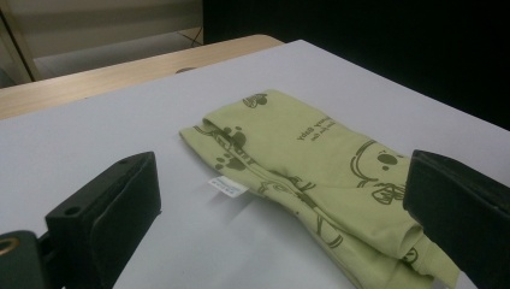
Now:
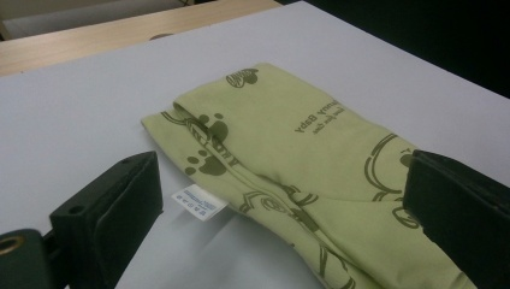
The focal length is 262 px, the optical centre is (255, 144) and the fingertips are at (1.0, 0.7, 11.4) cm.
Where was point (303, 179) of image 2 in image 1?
[304, 173]
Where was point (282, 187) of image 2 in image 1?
[288, 178]
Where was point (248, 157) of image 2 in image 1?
[262, 157]
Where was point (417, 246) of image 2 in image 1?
[388, 215]
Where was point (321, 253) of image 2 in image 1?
[318, 219]
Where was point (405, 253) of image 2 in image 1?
[379, 219]
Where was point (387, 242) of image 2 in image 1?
[367, 213]
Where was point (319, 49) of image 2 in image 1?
[316, 79]
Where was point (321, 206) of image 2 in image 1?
[318, 191]
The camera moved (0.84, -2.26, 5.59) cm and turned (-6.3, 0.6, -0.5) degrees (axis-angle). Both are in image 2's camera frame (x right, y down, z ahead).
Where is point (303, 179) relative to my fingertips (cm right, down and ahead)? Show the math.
Same point in image 1: (304, 173)
Lens distortion: small
With the camera's turn undone = (304, 173) rotated by (6.3, -0.6, 0.5) degrees = (301, 144)
Shift in y = 144 - 179 = -35 px
Pixels from centre = 144 - 144 = 0 px
Depth = (focal length · move down - pixels from centre · move ahead) / shift = (262 · (-2.26) - 0 · 5.59) / (-35) = (-592.12 - 0) / (-35) = -592.12 / (-35) = 16.9 cm
Right of the camera = (x - centre x) · depth / focal length = (303 - 255) · 16.9 / 262 = 3.1 cm
Down from the camera = (y - centre y) · depth / focal length = (179 - 144) · 16.9 / 262 = 2.3 cm
From the fingertips = (right, down, depth) - fingertips = (3.1, 2.3, 16.9) - (1.0, 0.7, 11.4) = (2.1, 1.6, 5.5) cm
Is that point where the fingertips would close? no
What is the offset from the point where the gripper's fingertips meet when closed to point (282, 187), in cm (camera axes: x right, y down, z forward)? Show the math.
Same point in image 1: (288, 178)
Lens distortion: small
With the camera's turn undone = (288, 178) rotated by (6.3, -0.6, 0.5) degrees = (285, 149)
Shift in y = 149 - 187 = -38 px
Pixels from centre = 149 - 144 = 5 px
Depth = (focal length · move down - pixels from centre · move ahead) / shift = (262 · (-2.26) - 5 · 5.59) / (-38) = (-592.12 - 27.95) / (-38) = -620.07 / (-38) = 16.3 cm
Right of the camera = (x - centre x) · depth / focal length = (282 - 255) · 16.3 / 262 = 1.7 cm
Down from the camera = (y - centre y) · depth / focal length = (187 - 144) · 16.3 / 262 = 2.7 cm
From the fingertips = (right, down, depth) - fingertips = (1.7, 2.7, 16.3) - (1.0, 0.7, 11.4) = (0.7, 2.0, 4.9) cm
Is that point where the fingertips would close? no
